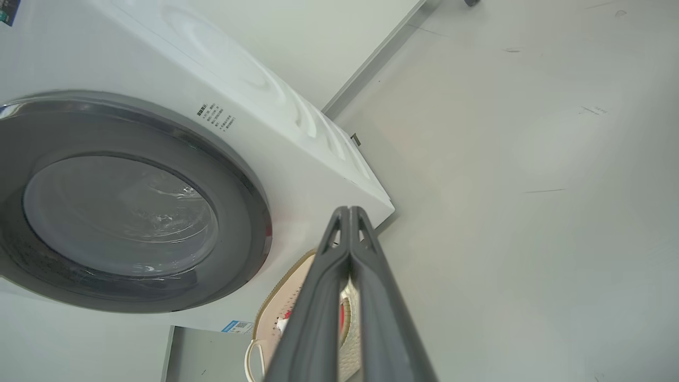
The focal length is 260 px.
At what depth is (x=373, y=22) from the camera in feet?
2.740

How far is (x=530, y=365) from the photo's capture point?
32.6cm

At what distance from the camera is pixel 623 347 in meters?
0.273

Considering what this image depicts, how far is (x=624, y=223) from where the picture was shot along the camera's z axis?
31.9cm

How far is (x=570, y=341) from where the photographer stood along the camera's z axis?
31.1 cm

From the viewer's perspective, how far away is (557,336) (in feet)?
1.058
